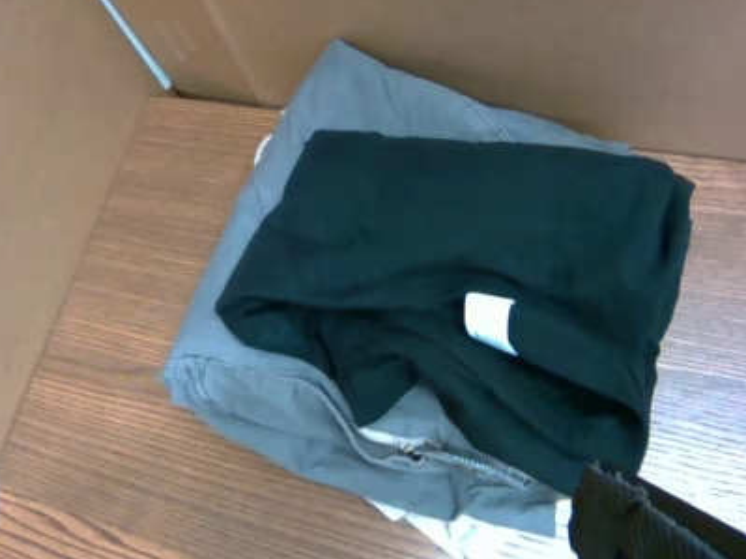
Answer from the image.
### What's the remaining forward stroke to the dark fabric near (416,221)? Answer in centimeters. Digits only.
26.0

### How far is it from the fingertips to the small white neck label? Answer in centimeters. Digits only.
25.7

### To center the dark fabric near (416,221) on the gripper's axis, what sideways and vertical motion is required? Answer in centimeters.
right by 7.5, down by 5.9

